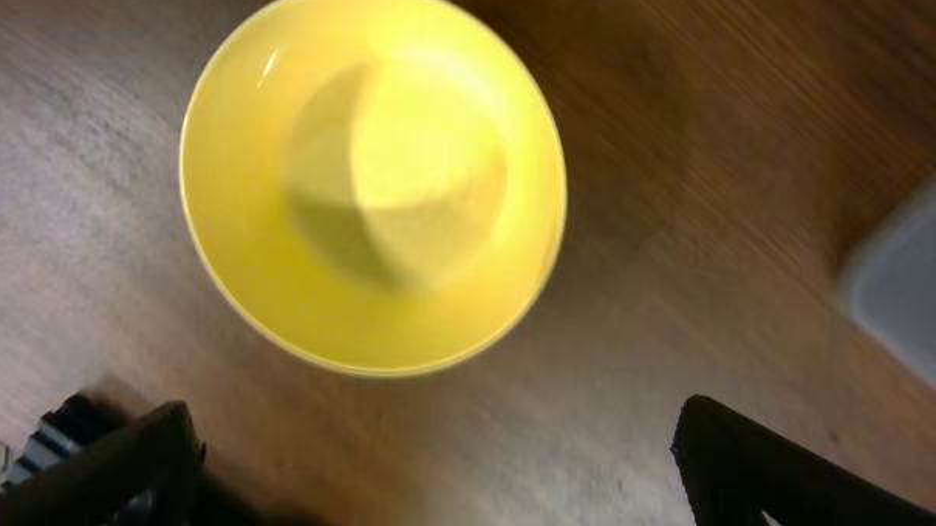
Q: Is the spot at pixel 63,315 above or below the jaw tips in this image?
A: Above.
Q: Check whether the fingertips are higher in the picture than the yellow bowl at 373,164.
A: No.
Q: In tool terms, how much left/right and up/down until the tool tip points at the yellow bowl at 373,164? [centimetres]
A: 2.6 cm left; 1.6 cm up.
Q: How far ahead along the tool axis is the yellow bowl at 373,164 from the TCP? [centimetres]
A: 11.7 cm.
